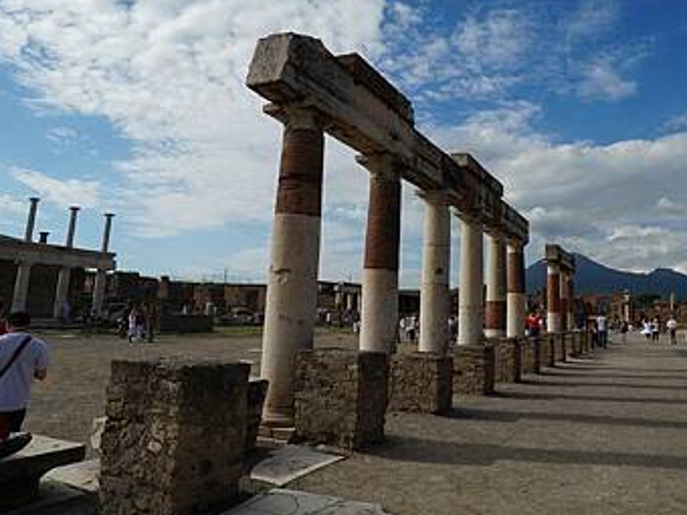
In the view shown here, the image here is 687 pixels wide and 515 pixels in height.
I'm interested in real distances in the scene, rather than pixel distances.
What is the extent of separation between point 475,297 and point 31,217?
32.5m

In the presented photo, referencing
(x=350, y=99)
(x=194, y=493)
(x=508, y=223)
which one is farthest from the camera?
(x=508, y=223)

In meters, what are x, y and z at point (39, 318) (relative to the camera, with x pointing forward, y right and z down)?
(35.59, -17.24, 3.37)

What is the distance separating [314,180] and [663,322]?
4671cm

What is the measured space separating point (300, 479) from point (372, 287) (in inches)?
161

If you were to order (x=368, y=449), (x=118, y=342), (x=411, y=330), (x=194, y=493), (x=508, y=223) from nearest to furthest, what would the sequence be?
(x=194, y=493)
(x=368, y=449)
(x=508, y=223)
(x=118, y=342)
(x=411, y=330)

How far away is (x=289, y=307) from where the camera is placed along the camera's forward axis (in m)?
7.11

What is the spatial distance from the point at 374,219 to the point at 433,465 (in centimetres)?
434

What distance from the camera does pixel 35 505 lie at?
15.3ft

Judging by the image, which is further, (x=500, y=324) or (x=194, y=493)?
(x=500, y=324)

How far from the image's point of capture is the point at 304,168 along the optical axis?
721 cm

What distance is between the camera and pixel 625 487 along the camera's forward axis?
496 cm

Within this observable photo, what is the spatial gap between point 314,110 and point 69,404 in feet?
18.4

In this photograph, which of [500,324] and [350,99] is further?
[500,324]

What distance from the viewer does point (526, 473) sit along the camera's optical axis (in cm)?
542

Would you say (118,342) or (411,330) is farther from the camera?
(411,330)

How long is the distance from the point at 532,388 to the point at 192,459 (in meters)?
9.02

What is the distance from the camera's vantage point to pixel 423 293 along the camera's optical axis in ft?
36.5

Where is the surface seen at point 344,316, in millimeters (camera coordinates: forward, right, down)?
(42617, 275, 4228)

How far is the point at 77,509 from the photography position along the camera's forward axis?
4.62 m

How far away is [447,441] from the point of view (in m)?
6.81

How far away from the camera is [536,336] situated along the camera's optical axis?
1511 centimetres

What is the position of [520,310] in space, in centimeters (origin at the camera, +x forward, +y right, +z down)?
(1549, 494, 145)
